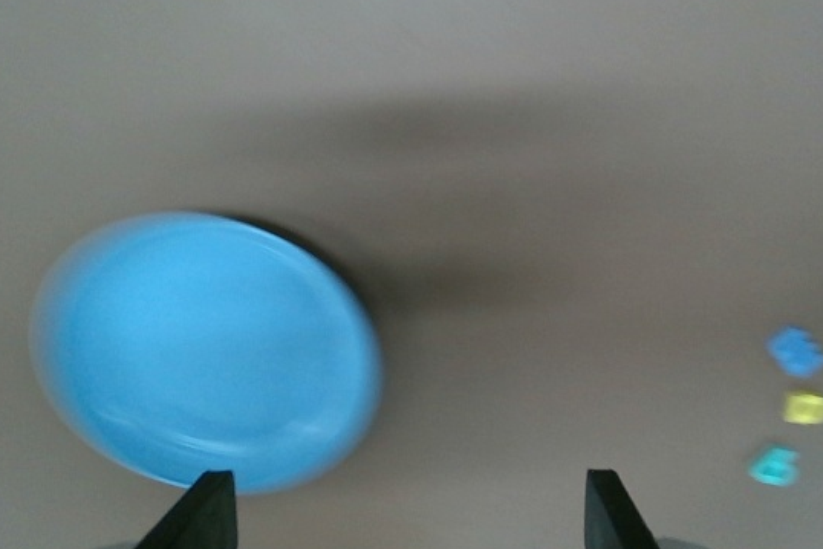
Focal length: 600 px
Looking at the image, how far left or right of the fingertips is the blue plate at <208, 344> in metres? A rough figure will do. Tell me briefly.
Looks like 0.15 metres left.
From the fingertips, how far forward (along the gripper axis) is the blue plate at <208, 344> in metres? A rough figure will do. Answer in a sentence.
It's 0.23 metres.
